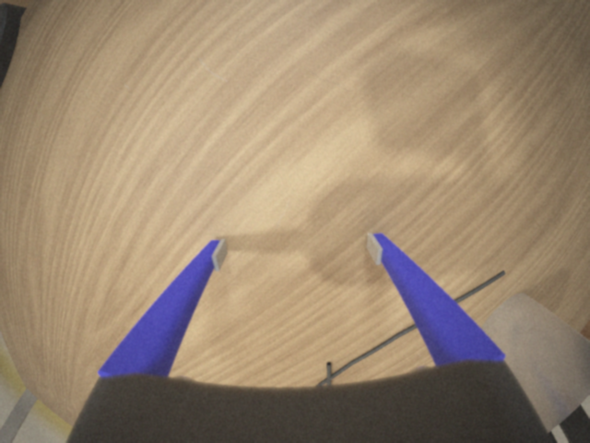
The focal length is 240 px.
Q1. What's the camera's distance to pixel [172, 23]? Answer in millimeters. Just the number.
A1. 75

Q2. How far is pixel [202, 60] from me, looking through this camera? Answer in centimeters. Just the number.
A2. 8.3

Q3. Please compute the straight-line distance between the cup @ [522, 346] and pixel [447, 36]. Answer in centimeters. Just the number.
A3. 19.2

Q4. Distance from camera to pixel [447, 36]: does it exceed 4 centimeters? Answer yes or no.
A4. yes

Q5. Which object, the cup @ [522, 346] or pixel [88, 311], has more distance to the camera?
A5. pixel [88, 311]

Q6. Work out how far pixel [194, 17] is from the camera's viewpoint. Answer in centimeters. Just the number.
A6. 7.5

